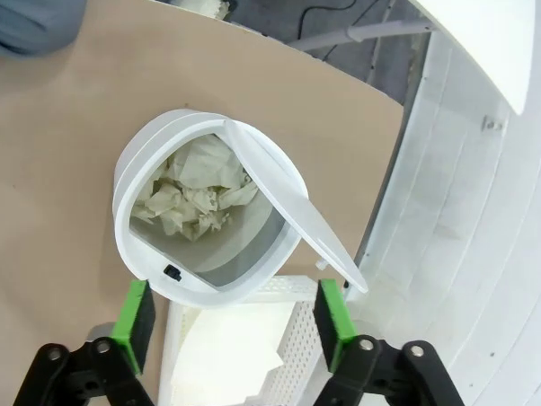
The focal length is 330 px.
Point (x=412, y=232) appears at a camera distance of 149.0cm.
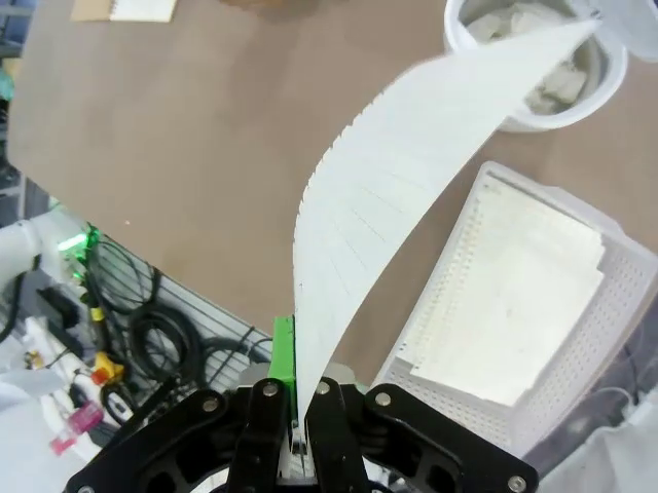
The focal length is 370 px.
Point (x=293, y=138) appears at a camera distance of 41.5cm.
